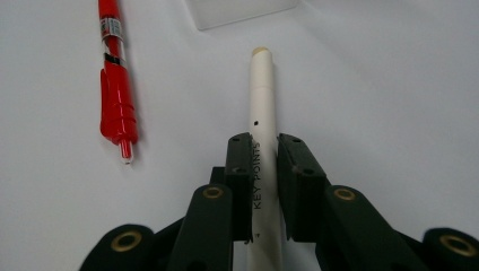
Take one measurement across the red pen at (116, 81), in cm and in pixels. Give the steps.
Physical size ≈ 1.4 cm
Edges: (101, 82), (129, 81)
Apparent size = √((129 − 101)² + (82 − 81)²) = 28 px
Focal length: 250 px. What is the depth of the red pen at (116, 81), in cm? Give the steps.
Depth = focal length × physical size / apparent size = 250 × 1.4 / 28 = 12.5 cm
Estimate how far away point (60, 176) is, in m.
0.114
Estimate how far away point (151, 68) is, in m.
0.142
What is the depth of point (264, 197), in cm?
8.6
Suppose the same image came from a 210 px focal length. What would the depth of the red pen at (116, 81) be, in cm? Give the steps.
Depth = focal length × physical size / apparent size = 210 × 1.4 / 28 = 10.5 cm
